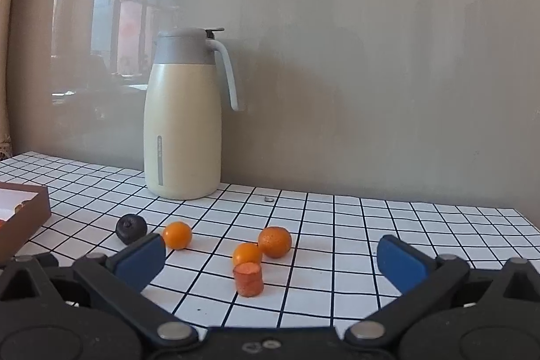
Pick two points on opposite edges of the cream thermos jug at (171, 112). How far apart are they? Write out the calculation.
Actual size ≈ 12.5 cm
Endpoints: (144, 112), (221, 114)
Size in pixels = √((221 − 144)² + (114 − 112)²) = 77 px
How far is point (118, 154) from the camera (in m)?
0.66
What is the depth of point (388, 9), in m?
0.51
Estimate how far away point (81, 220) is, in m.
0.41
